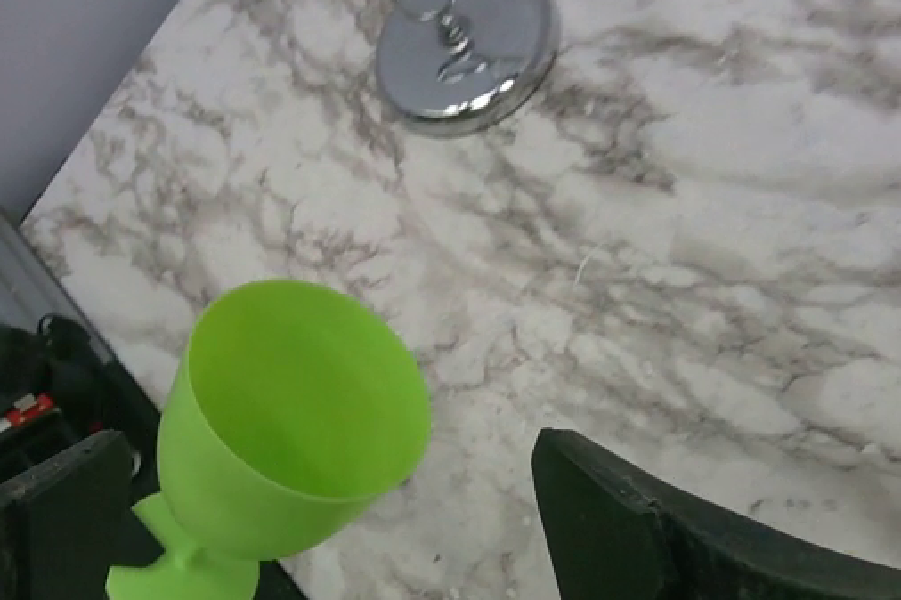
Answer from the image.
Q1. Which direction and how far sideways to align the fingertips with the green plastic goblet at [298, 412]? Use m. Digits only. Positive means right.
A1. -0.016

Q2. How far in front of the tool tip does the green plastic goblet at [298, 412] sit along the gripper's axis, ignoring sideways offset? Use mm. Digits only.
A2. 67

